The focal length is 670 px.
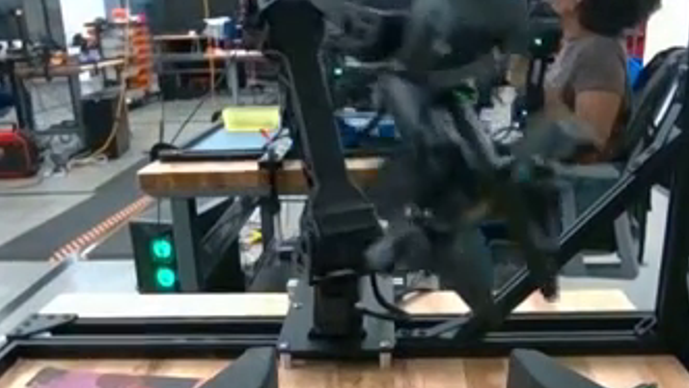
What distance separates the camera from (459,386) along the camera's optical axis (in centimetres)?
65.3

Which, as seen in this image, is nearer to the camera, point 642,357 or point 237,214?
point 642,357

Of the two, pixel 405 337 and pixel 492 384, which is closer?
pixel 492 384

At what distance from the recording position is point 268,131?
82.75 inches

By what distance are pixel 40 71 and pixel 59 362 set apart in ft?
16.758

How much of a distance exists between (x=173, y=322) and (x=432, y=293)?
1.030ft

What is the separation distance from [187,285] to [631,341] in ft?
5.134

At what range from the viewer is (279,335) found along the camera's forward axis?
28.85 inches

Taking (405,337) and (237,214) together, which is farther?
(237,214)

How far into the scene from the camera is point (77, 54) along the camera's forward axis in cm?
536.2

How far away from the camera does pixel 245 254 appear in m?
2.721

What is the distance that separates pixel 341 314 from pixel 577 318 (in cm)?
26.9

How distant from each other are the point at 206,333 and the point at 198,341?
0.026 m

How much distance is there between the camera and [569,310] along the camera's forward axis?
0.765 metres

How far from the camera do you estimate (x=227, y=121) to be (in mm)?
2272

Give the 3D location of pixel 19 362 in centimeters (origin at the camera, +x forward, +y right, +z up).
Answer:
(72.5, -35.8, -18.5)

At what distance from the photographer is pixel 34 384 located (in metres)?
0.673

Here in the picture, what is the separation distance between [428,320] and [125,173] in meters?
4.648

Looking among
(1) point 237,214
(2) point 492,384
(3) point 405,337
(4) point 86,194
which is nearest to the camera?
(2) point 492,384

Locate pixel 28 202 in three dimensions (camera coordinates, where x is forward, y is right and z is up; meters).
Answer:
(4.418, -2.073, -0.060)

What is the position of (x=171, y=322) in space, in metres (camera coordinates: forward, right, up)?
(0.784, -0.205, -0.153)

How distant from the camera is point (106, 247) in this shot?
11.602 ft

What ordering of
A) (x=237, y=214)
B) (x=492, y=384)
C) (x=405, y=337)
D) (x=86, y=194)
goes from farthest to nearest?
1. (x=86, y=194)
2. (x=237, y=214)
3. (x=405, y=337)
4. (x=492, y=384)
